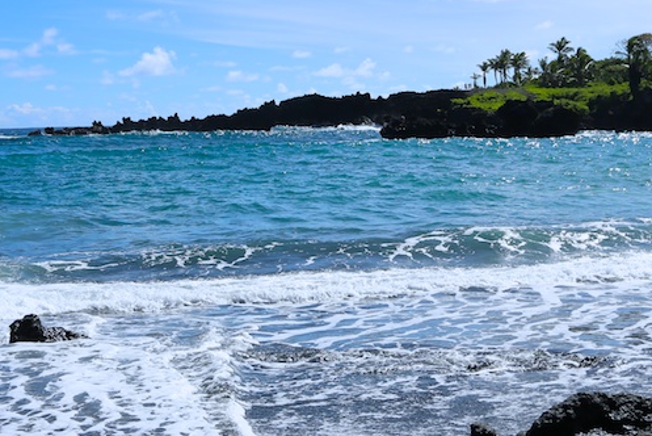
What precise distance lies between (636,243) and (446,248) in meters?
3.94

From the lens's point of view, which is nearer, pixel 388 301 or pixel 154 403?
pixel 154 403

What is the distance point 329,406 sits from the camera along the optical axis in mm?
8143

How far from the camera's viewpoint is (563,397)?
8112 mm

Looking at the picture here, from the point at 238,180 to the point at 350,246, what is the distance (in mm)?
18918

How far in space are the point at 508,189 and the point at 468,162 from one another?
52.1ft

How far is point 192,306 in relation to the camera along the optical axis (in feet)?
43.8

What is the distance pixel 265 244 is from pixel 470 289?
6.49 meters

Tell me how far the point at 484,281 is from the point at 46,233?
38.4 ft

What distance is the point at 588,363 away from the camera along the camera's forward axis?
9.27 metres

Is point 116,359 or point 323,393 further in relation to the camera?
point 116,359

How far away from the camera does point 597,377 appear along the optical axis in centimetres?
869

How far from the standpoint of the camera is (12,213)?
25702mm

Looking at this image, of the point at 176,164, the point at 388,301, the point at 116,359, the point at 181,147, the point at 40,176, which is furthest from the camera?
the point at 181,147

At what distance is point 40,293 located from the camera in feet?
46.7

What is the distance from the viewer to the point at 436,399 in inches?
321

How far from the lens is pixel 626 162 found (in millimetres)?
43754

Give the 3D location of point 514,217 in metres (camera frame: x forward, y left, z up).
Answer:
(23.12, -4.75, 0.01)

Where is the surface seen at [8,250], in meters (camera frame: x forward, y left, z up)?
(19.54, 6.70, -0.69)

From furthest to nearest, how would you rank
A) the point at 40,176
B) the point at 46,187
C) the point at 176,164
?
1. the point at 176,164
2. the point at 40,176
3. the point at 46,187

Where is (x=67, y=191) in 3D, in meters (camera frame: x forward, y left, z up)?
(33.11, 9.21, 0.94)

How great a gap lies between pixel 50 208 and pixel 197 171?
17371 millimetres
